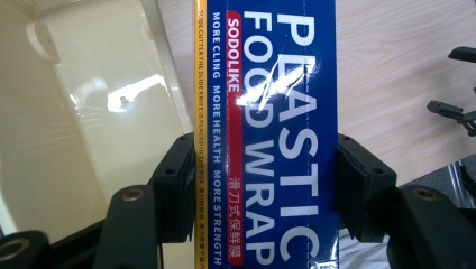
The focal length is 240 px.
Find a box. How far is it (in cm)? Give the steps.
Position in the image: (266, 226)
Edge pixels: (196, 134), (336, 134)
Size in pixels = 336 - 196 = 140 px
Real size: about 5.2 cm
Depth = focal length * real size / size in pixels = 240 * 5.2 / 140 = 8.9 cm
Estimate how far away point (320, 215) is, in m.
0.089
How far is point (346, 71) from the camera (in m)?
0.405
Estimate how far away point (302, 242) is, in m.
0.087
